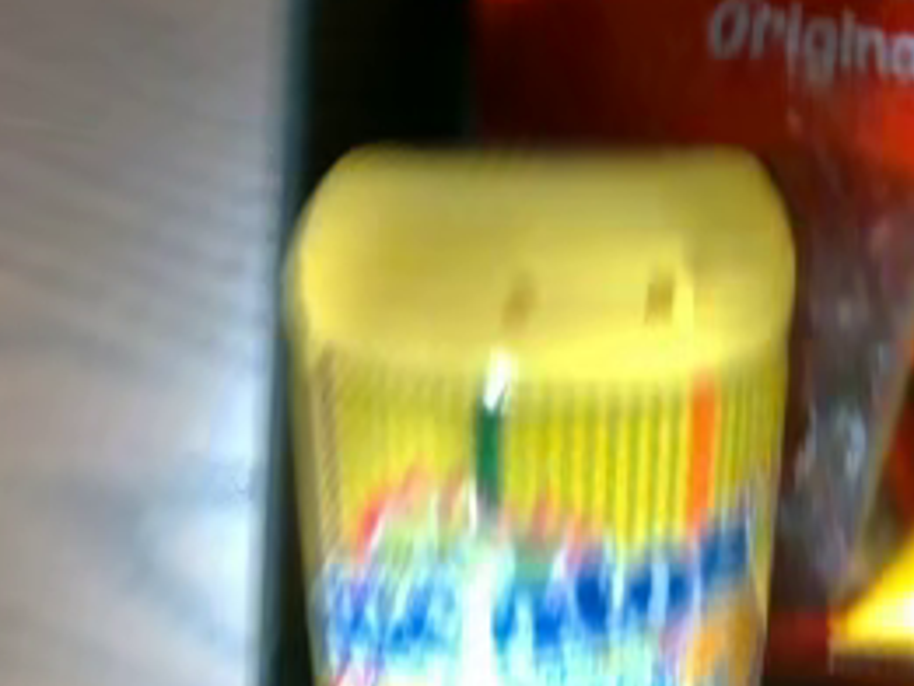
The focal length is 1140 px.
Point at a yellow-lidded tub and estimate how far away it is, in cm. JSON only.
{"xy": [541, 295], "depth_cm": 10.8}
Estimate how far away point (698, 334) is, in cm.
11.1
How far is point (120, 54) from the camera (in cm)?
20.2
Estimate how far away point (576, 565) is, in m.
0.118
